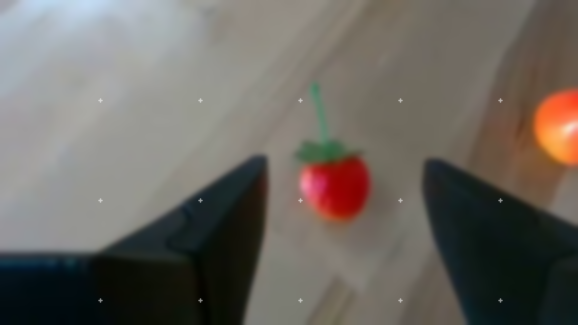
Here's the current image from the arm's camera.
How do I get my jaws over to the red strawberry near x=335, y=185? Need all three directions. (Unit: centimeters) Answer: left by 0.1; down by 2.0; forward by 3.1
